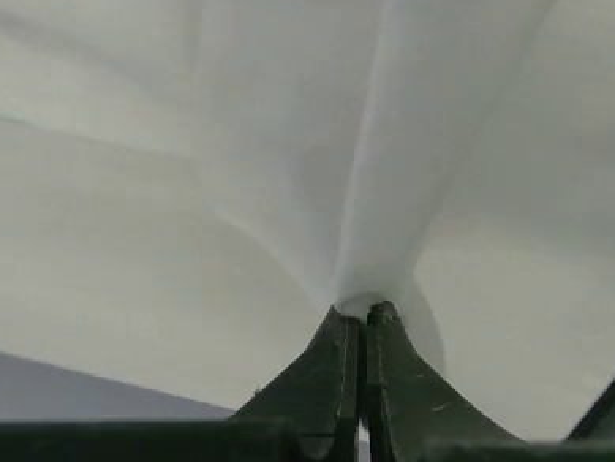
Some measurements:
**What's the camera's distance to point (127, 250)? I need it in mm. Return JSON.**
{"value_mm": 265}

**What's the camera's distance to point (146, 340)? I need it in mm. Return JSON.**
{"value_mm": 327}

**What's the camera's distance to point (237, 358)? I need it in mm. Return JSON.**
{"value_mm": 315}

